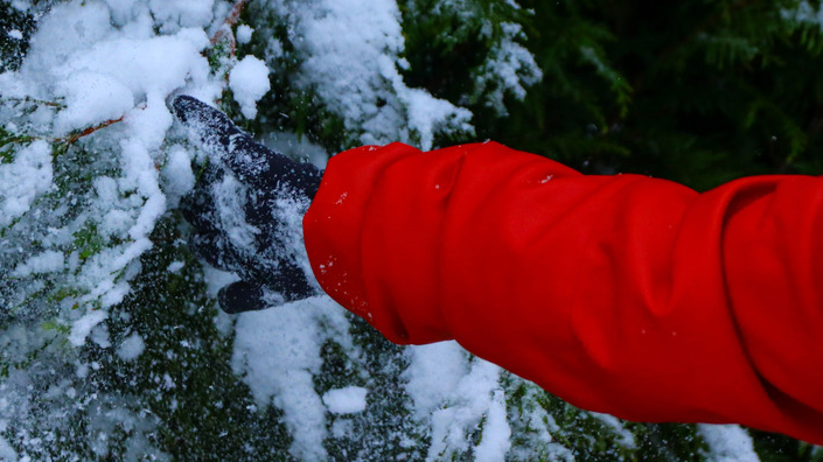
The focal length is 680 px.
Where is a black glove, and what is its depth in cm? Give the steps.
Pixel: (249, 211)
Edge pixels: (190, 97), (279, 302)
Size in pixels = √((279 − 190)² + (302 − 97)²) = 223 px
Real size ≈ 17.9 cm
Distance from the camera = focal length × real size ÷ size in pixels = 680 × 17.9 ÷ 223 = 54.6 cm
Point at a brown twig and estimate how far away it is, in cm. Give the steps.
Pixel: (89, 131)
Edge pixels: (55, 141), (123, 117)
Size in pixels = √((123 − 55)² + (141 − 117)²) = 72 px
Real size ≈ 5.5 cm
Distance from the camera = focal length × real size ÷ size in pixels = 680 × 5.5 ÷ 72 = 51.9 cm
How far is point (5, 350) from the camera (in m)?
0.524
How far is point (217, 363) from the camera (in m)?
0.605
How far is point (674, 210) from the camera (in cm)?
39.1
